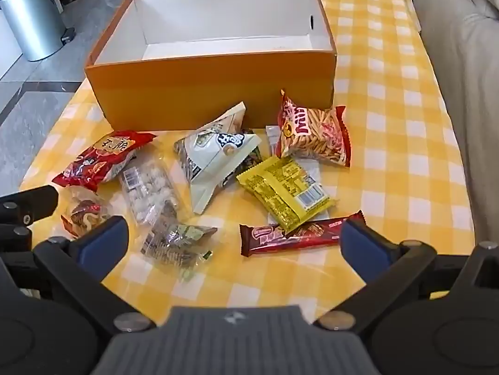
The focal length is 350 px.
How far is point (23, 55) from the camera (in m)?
1.462
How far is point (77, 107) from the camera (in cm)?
50.9
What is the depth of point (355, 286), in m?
0.300
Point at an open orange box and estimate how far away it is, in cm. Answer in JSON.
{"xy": [213, 95], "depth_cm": 40.4}
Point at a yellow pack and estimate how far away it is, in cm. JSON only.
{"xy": [287, 193], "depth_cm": 34.8}
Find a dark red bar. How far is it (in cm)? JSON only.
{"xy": [296, 235], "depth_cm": 32.8}
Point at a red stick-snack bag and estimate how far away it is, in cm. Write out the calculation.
Location: (312, 130)
Edge pixels: (278, 123), (349, 135)
Apparent size = √((349 - 278)² + (135 - 123)²) = 72 px
Actual size ≈ 8.2 cm
Depth = focal length × actual size / apparent size = 350 × 8.2 / 72 = 39.9 cm
